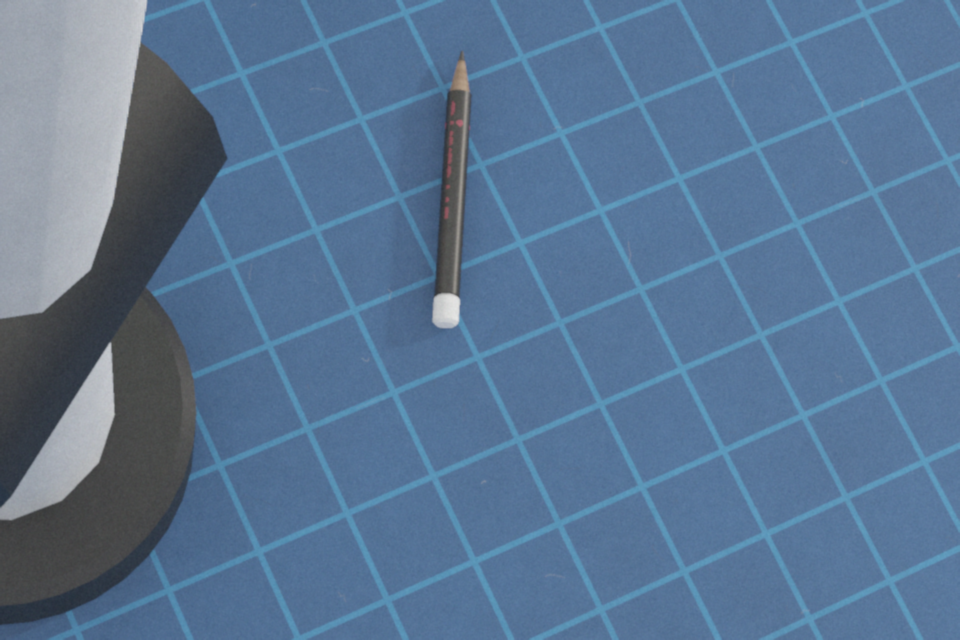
range to the pen at 452,200 (centimetres) ... 71.9
the spot at pixel 41,210/the spot at pixel 801,585 closer to camera ... spot at pixel 41,210
the spot at pixel 940,255 z distance from camera (centimetres) ... 74.5
